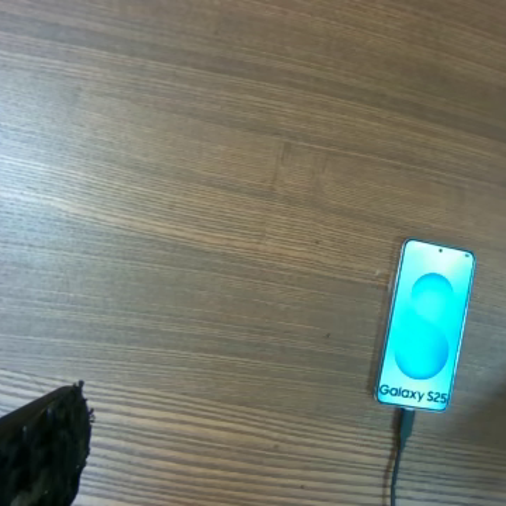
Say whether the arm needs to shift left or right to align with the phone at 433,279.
right
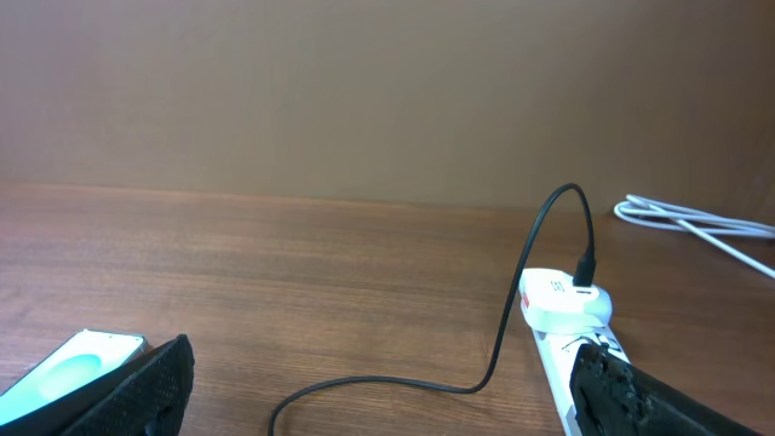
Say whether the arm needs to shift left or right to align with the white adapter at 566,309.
right
